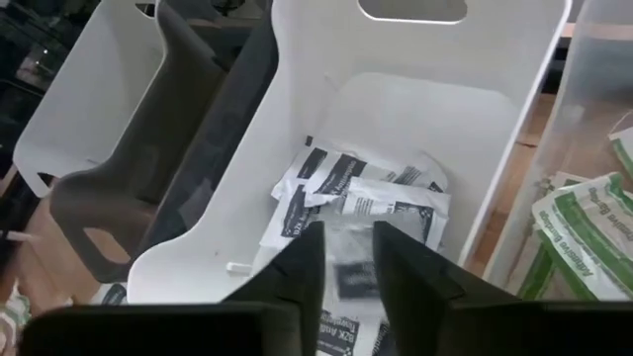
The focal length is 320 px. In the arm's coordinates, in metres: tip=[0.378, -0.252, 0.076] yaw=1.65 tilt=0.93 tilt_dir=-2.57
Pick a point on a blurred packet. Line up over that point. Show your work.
Blurred packet: pixel (348, 282)
Going straight down, the gripper lands at: (416, 264)
Error right in the image ≈ -0.028 m
Error up in the image ≈ -0.010 m
Image right, in the arm's axes = (cos(yaw), sin(yaw)) = (cos(1.65), sin(1.65)) = (-0.079, 0.997)
Image up, in the arm's axes = (-sin(yaw), cos(yaw)) = (-0.997, -0.079)
Move = error right × image right + error up × image up = -0.028 × (-0.079, 0.997) + (-0.010) × (-0.997, -0.079) = (0.012, -0.027) m
Goal = tip + move = (0.378, -0.252) + (0.012, -0.027) = (0.390, -0.279) m
Distance to move = √(0.012² + (-0.027)²) = 0.030 m
Lined up before the move (within 0.02 m)? 0.030 ≥ 0.02, so no
